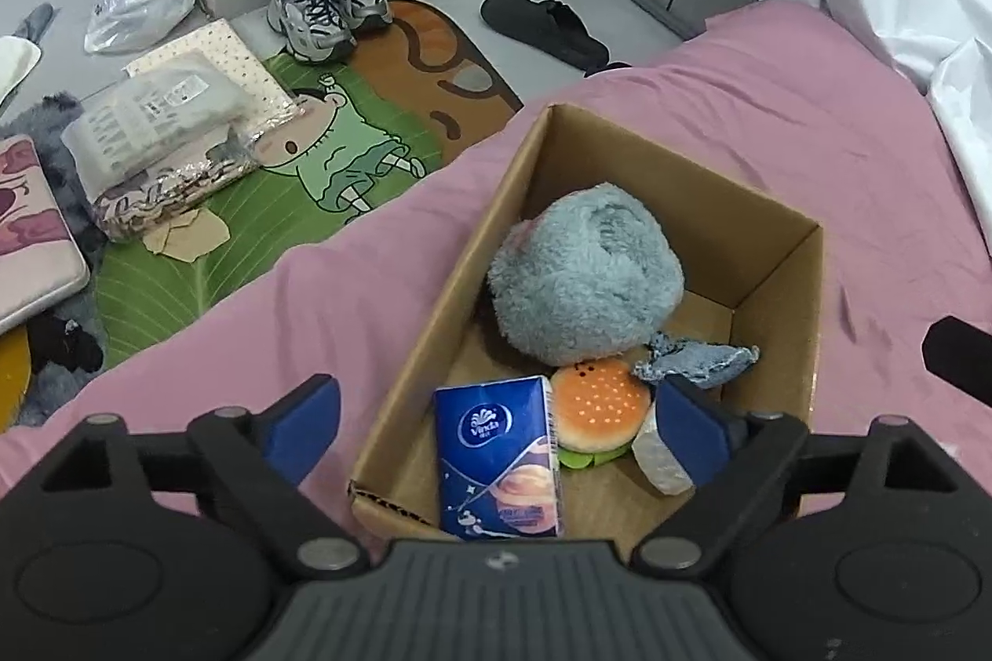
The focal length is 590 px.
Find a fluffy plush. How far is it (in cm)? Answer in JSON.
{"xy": [583, 281], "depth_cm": 24.4}
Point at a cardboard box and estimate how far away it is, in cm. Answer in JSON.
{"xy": [749, 252], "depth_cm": 29.1}
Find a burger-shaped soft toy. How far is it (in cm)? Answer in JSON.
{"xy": [600, 404], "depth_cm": 26.1}
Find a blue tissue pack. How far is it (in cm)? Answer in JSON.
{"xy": [496, 430], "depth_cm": 24.2}
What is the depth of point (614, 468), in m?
0.269
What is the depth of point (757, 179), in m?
0.390
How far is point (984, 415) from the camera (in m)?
0.311
